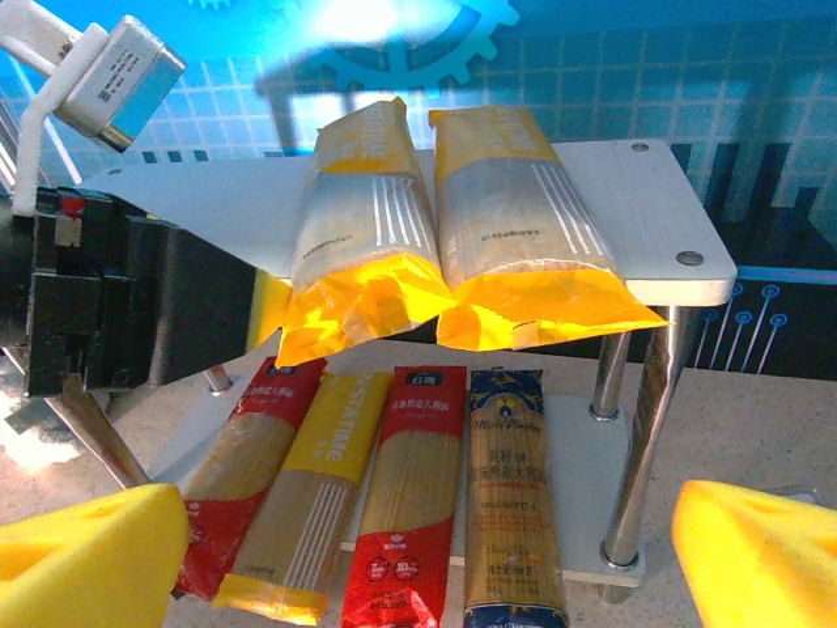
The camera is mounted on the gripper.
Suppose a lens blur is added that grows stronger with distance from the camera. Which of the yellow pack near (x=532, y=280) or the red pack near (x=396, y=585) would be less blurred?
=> the yellow pack
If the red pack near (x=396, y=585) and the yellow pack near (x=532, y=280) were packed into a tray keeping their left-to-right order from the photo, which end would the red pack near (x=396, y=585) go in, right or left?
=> left
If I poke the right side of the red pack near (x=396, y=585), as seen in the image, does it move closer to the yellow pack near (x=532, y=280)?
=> no
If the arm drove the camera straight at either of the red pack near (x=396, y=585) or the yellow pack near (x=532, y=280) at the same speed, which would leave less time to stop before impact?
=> the yellow pack
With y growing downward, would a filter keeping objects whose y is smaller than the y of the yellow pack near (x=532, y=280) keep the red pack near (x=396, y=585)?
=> no
